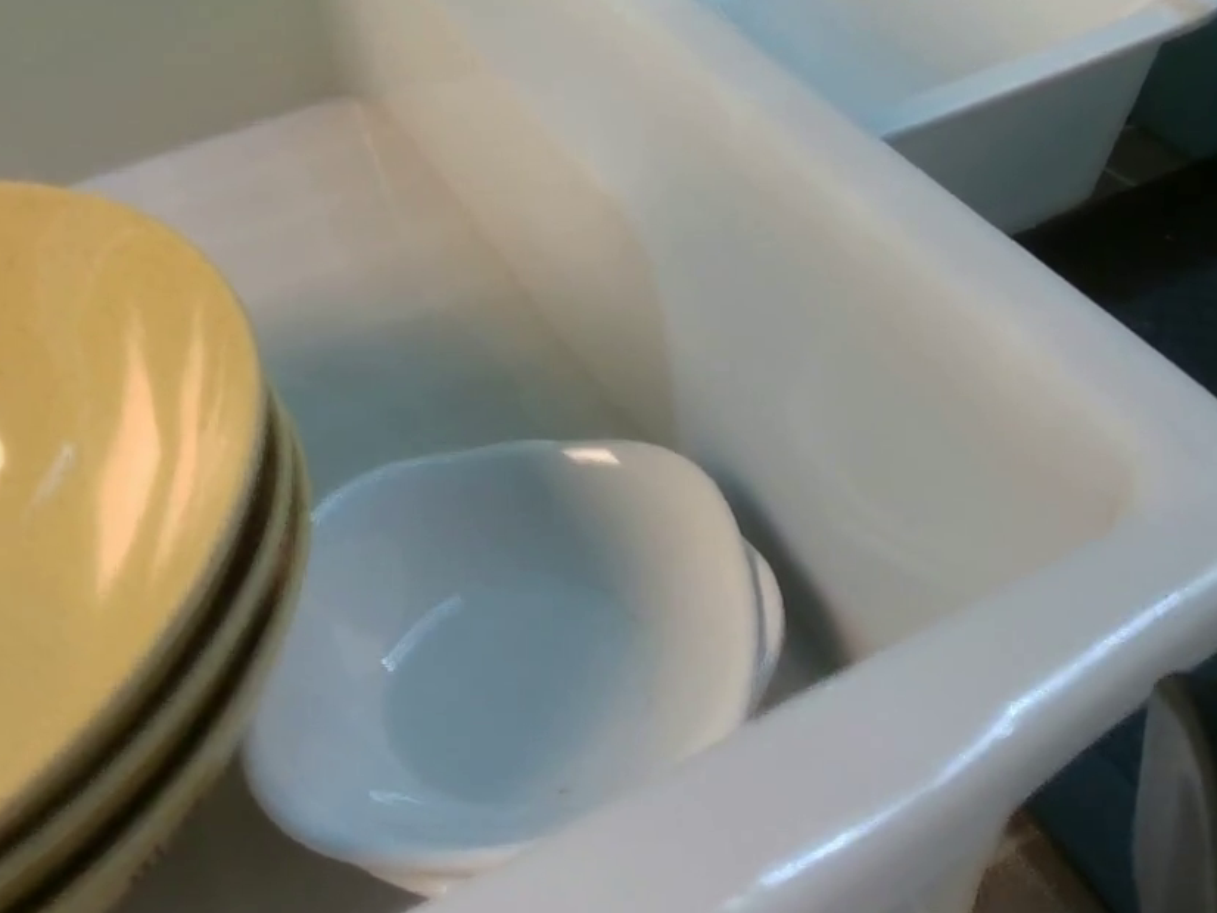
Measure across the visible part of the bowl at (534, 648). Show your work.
Real size: about 13.3 cm
Edges: (248, 772), (726, 504)
Size in pixels = sqrt((726 - 248)^2 + (772 - 504)^2) = 548 px
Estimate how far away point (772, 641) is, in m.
0.34
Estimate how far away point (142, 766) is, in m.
0.25
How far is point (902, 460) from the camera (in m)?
0.30
